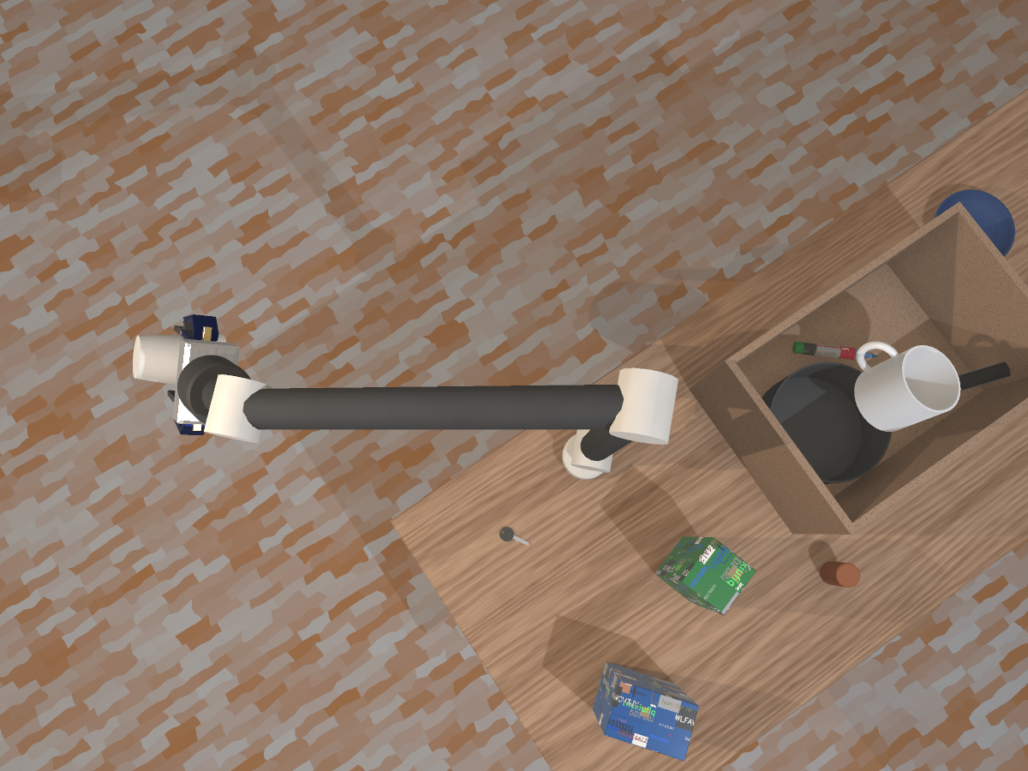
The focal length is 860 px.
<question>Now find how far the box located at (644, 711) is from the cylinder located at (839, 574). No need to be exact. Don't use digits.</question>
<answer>Thirty-five centimetres.</answer>
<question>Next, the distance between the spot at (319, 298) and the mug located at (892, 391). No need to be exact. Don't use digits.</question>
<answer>One hundred fifty-two centimetres.</answer>
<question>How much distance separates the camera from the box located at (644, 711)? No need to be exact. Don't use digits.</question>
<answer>One hundred seven centimetres.</answer>
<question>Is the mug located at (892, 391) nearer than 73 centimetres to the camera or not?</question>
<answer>No.</answer>
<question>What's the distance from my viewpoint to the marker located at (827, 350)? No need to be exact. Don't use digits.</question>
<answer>One hundred twenty-nine centimetres.</answer>
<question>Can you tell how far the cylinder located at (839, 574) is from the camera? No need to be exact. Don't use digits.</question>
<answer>One hundred nineteen centimetres.</answer>
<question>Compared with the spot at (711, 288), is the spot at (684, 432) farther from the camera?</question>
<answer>No.</answer>
